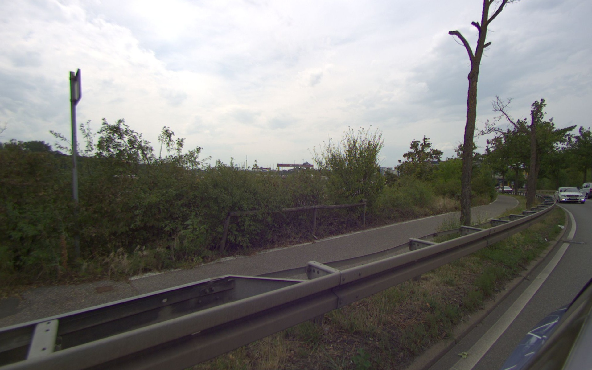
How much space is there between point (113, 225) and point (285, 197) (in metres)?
3.26

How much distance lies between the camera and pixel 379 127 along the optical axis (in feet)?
33.1

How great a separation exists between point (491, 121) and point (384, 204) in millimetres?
10762

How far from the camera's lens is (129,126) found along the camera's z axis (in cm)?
584

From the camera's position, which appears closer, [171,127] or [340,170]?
[171,127]

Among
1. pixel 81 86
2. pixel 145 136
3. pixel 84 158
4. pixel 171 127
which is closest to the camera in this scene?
pixel 81 86

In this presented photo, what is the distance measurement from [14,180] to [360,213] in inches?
292

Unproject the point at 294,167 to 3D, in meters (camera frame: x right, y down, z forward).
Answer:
(0.08, -0.36, 8.17)

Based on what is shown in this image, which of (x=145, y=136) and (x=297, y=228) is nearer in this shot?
(x=145, y=136)

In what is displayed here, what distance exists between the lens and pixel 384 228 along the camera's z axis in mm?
8777

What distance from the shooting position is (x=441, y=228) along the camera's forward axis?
664 cm

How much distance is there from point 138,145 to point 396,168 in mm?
31835

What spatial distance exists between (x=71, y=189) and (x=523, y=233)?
32.7 feet

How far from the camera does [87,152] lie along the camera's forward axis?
15.6ft

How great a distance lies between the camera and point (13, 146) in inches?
155

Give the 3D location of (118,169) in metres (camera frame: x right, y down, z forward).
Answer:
(-2.85, -0.18, 5.01)

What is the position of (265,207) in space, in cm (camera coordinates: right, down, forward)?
(-52, 49, 605)

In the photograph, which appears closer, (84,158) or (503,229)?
(84,158)

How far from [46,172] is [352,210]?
25.8ft

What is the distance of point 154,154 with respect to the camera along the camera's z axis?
6.17 meters

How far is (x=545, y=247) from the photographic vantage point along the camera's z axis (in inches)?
277

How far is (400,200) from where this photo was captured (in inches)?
454

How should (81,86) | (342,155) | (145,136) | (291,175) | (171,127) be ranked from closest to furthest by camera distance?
(81,86) < (145,136) < (171,127) < (291,175) < (342,155)
